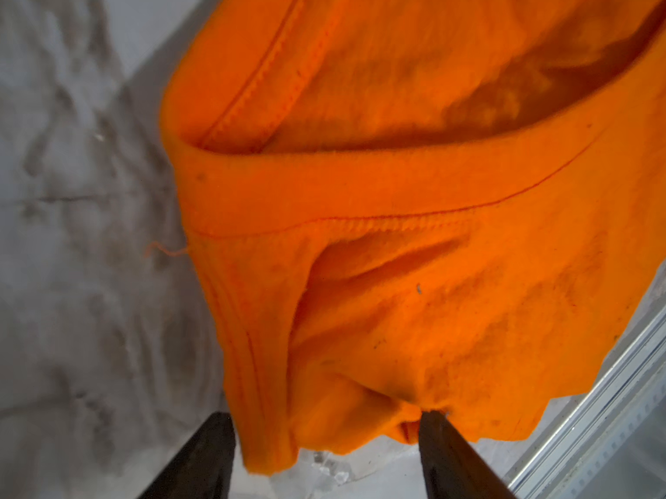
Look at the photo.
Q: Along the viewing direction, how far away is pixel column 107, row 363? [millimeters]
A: 77 millimeters
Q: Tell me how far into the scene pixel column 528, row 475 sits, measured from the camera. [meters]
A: 0.22 meters
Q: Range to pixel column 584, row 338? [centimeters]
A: 15 centimeters
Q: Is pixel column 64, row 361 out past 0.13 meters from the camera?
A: nope
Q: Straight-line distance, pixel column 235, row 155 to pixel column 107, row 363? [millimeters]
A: 63 millimeters
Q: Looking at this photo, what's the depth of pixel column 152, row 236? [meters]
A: 0.07 meters
